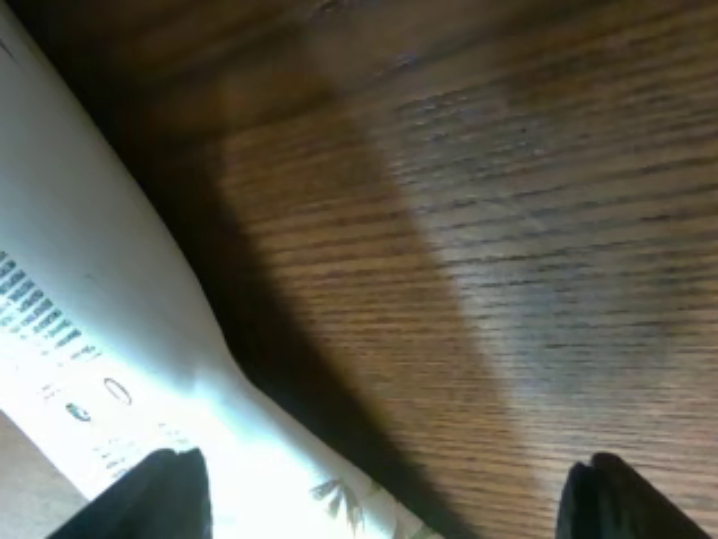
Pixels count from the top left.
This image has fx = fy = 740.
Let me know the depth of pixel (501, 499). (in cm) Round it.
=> Approximately 13 cm.
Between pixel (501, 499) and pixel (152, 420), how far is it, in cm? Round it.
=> 6 cm
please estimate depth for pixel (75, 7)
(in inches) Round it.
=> 5 in from the camera.
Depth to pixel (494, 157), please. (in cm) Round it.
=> Roughly 10 cm.
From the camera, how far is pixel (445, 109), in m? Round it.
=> The depth is 0.10 m.
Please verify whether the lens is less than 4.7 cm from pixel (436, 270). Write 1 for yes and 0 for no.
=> 0
